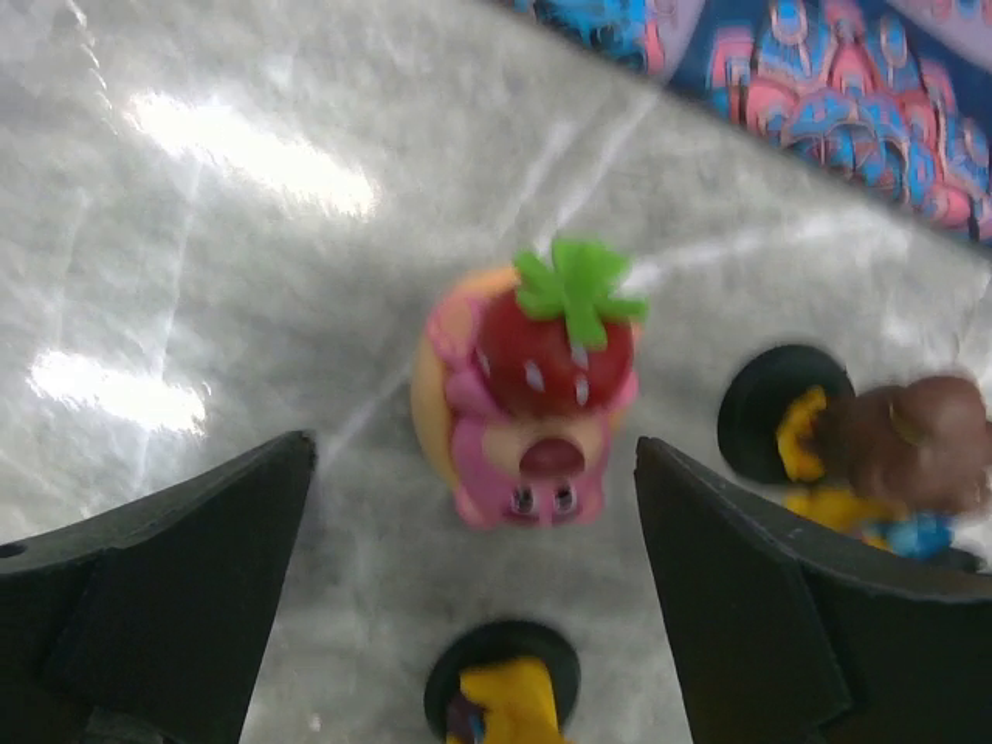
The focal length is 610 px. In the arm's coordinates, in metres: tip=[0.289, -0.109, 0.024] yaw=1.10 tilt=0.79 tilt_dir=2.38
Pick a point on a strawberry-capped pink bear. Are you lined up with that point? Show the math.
Strawberry-capped pink bear: pixel (527, 388)
Spot straight below the gripper: (469, 447)
Offset right in the image ≈ 0.002 m
Offset up in the image ≈ 0.020 m
Image right, in the arm's axes = (cos(yaw), sin(yaw)) = (cos(1.10), sin(1.10)) = (0.454, 0.891)
Image up, in the arm's axes = (-sin(yaw), cos(yaw)) = (-0.891, 0.454)
Move = offset right * image right + offset up * image up = 0.002 * (0.454, 0.891) + 0.020 * (-0.891, 0.454) = (-0.017, 0.011) m
New position = tip + move = (0.289, -0.109) + (-0.017, 0.011) = (0.272, -0.098) m
Distance to move = sqrt((-0.017)^2 + 0.011^2) = 0.02025 m
Lined up (within 0.02 m)? 0.02025 >= 0.02, so no
